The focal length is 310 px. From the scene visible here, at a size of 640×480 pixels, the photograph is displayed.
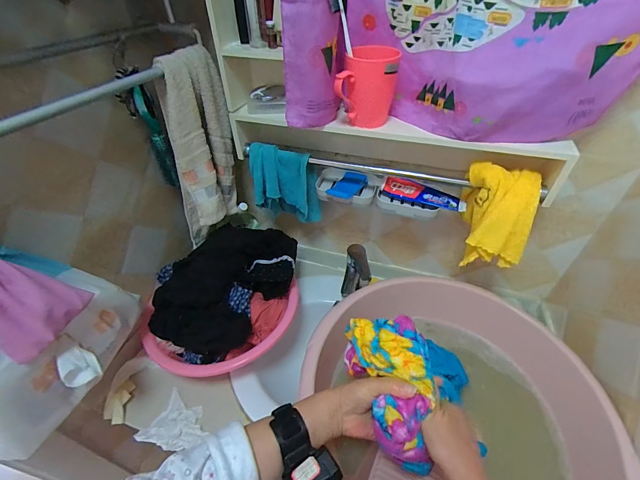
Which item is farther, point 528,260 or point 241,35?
point 528,260

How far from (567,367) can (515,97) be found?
1.512 feet

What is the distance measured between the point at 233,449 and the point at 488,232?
0.50 metres

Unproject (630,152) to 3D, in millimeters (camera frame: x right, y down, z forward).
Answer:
(528, -149, 530)

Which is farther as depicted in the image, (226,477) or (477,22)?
(477,22)

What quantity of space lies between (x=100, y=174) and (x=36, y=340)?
31.6cm

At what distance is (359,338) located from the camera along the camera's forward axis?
39.2 centimetres

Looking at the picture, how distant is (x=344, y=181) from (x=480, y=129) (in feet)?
0.92

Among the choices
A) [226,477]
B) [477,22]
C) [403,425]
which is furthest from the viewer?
[477,22]

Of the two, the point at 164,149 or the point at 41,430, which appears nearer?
the point at 41,430

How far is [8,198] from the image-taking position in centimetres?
40.9

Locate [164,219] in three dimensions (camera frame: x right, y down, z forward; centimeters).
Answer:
(-35.0, -4.6, 70.3)

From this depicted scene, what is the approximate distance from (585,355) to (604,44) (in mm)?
527

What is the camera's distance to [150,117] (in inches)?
22.74

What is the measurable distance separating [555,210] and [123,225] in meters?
0.88

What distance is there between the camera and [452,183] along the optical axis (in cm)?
63.1

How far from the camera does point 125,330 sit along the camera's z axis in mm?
563

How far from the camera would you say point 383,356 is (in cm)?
37.6

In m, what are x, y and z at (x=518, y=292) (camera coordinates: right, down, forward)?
(0.512, 0.137, 0.807)

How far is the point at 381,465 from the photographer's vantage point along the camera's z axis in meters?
0.45

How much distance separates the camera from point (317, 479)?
12.78 inches

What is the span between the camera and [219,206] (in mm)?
646

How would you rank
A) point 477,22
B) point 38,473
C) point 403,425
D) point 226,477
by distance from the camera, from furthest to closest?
1. point 38,473
2. point 477,22
3. point 403,425
4. point 226,477
